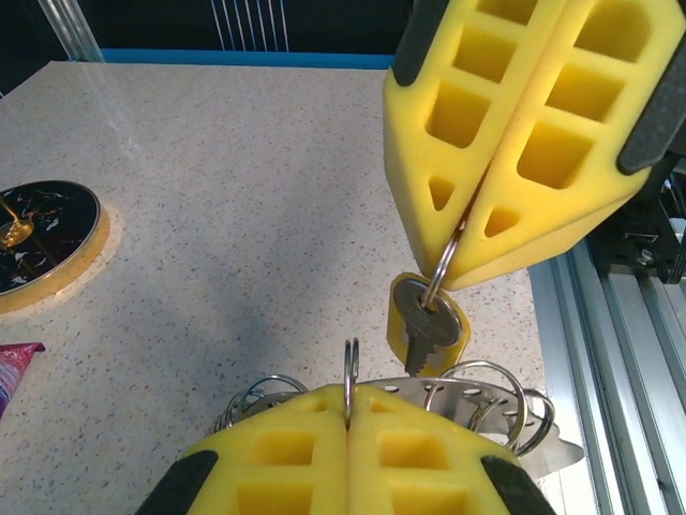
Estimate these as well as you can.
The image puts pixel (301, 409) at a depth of 7.9 centimetres.
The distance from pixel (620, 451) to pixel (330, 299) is 22.0 centimetres.
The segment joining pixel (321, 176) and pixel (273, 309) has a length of 17.1 centimetres.
